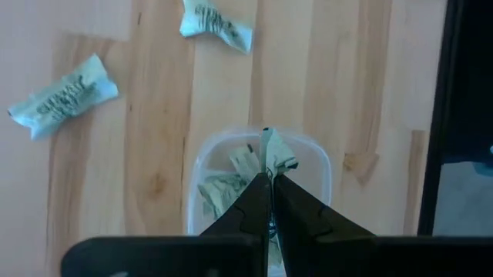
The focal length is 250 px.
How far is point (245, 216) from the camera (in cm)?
6.8
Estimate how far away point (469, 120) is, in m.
0.25
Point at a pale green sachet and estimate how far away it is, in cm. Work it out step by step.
Position in the image: (85, 88)
Edge pixels: (52, 83), (73, 116)
Span in the image = sqrt((73 - 52)**2 + (116 - 83)**2) = 39 px
Physical span ~ 2.3 cm
Depth = focal length * physical span / span in the image = 250 * 2.3 / 39 = 14.7 cm
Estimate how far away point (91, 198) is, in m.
0.17
